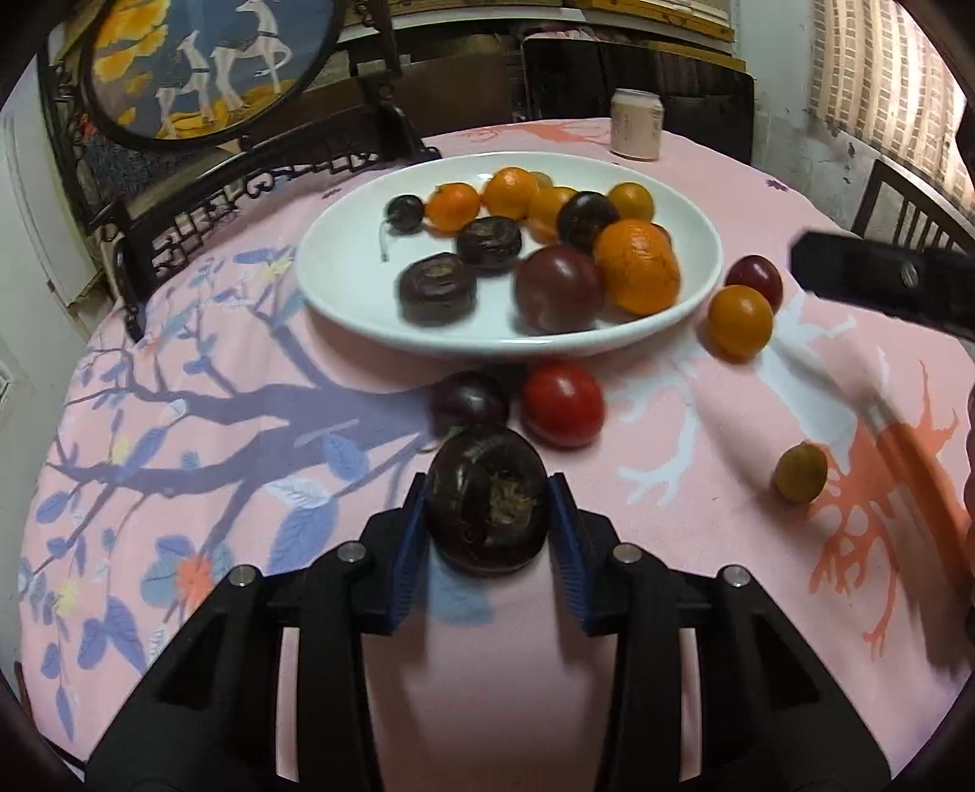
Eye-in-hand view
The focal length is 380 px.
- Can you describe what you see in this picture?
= A black gripper holds a dark round fruit above a pink tablecloth printed with branches and leaves, with a white plate of orange and dark fruits behind it and a few more small fruits lying on the cloth.
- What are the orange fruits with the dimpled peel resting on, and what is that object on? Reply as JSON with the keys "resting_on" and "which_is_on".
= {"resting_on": "white plate", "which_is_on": "table with a pink patterned tablecloth"}
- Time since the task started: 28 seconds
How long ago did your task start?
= The task started 28 seconds ago.
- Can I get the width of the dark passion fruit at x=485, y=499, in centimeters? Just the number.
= 3.5
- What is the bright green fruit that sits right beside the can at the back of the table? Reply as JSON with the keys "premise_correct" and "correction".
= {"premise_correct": false, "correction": "There is no bright green fruit right beside the can; the can stands on the tablecloth behind the plate."}
